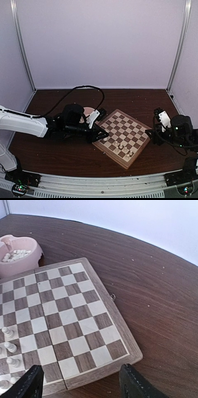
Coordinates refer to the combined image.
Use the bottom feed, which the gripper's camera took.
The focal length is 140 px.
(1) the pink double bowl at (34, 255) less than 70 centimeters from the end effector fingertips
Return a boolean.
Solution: True
